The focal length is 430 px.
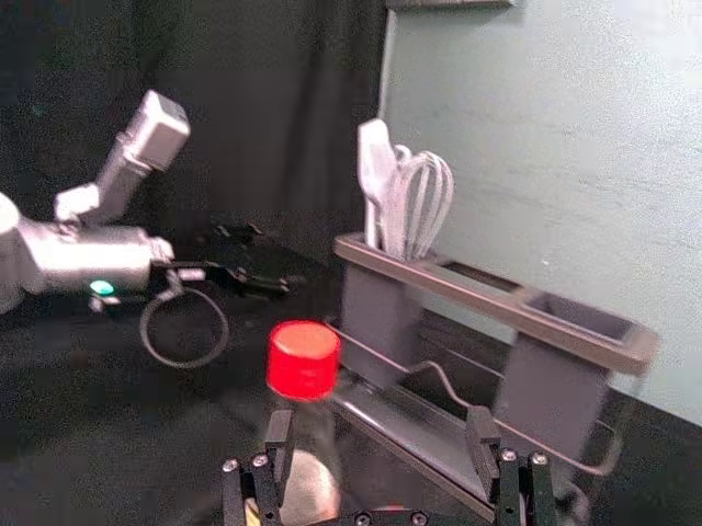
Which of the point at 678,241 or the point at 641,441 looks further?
the point at 678,241

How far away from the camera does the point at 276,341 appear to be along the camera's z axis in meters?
0.184

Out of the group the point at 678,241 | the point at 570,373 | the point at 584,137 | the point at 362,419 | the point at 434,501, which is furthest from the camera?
the point at 584,137

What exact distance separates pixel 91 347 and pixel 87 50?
0.484 m

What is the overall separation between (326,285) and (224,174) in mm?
353

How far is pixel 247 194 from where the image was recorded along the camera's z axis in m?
0.912

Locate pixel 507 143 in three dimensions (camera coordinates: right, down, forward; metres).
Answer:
(0.298, -0.230, 0.818)

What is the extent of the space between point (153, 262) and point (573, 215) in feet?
2.291

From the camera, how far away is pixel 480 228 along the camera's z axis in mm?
885

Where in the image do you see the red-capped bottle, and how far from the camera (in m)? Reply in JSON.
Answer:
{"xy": [303, 363], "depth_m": 0.176}

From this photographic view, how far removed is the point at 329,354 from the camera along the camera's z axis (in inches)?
7.02

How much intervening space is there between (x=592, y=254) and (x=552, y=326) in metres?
0.592

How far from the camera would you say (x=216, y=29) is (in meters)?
0.754

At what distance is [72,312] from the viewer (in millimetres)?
498

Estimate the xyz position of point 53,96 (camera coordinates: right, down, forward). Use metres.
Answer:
(-0.454, -0.255, 0.653)

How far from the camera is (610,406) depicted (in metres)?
0.475

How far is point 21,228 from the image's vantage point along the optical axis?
323 mm

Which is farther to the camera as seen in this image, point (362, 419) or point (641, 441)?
point (641, 441)
